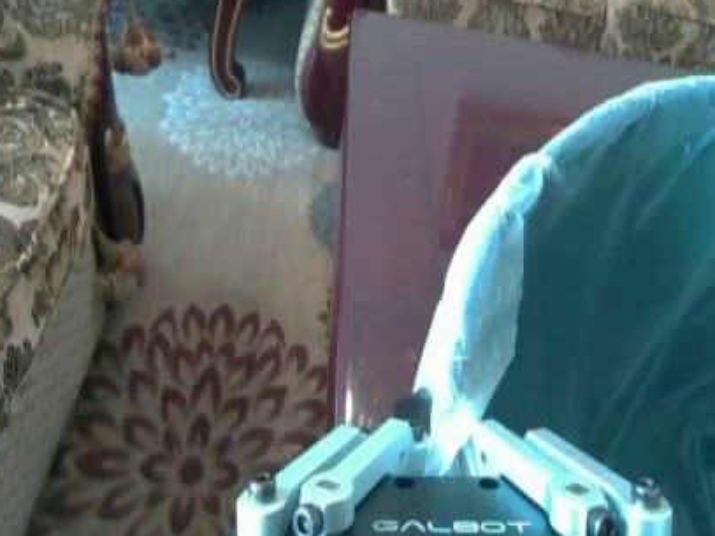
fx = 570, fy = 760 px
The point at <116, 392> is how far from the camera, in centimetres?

The depth is 106.0 centimetres.

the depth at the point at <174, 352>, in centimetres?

Its depth is about 111.6 centimetres.

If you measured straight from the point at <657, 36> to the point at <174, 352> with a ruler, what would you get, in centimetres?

It comes to 118.8 centimetres.

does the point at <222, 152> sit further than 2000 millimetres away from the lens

no

